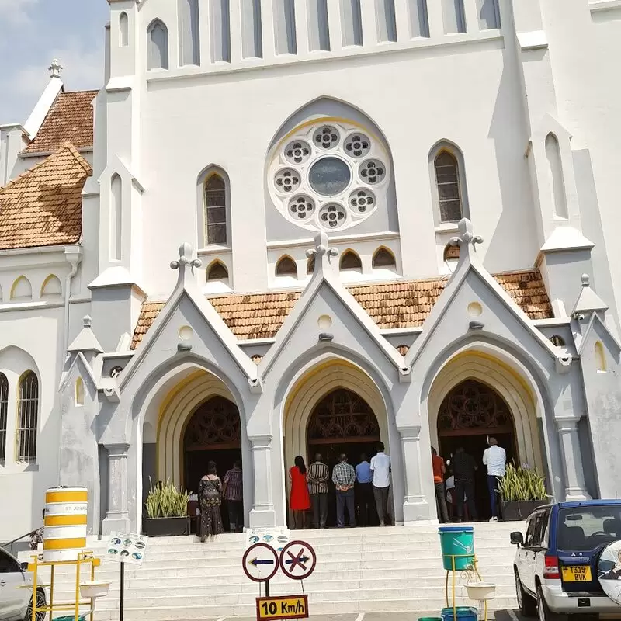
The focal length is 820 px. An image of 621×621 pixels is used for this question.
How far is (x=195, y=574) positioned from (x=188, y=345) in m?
5.30

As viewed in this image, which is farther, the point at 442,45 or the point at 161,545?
the point at 442,45

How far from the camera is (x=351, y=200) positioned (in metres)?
21.2

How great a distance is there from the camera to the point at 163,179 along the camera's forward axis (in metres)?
21.5

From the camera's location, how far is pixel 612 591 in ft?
27.9

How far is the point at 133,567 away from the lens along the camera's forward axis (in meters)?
15.1

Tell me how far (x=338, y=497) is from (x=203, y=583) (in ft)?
13.1

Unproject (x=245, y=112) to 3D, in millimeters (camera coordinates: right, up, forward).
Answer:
(-1722, 5250, 21703)

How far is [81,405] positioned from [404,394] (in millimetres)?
7127

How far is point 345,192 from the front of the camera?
21266mm

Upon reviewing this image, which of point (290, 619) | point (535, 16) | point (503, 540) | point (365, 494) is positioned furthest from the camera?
point (535, 16)

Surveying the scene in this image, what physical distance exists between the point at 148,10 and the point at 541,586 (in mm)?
19076

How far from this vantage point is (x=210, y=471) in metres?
17.0

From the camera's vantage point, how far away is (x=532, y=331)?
57.3ft

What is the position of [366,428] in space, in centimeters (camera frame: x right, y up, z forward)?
(134, -285, 1978)

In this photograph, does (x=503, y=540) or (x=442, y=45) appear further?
(x=442, y=45)

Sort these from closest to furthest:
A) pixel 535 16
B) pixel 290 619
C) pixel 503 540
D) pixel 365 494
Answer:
pixel 290 619 < pixel 503 540 < pixel 365 494 < pixel 535 16

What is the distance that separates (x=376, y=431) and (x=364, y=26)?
421 inches

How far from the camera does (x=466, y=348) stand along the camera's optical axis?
17781 mm

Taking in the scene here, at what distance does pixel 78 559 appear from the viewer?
9.99 meters

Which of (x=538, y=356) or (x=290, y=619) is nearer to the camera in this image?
(x=290, y=619)

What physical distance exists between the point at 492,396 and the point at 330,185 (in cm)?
684

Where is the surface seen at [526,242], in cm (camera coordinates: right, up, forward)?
(526, 165, 1986)
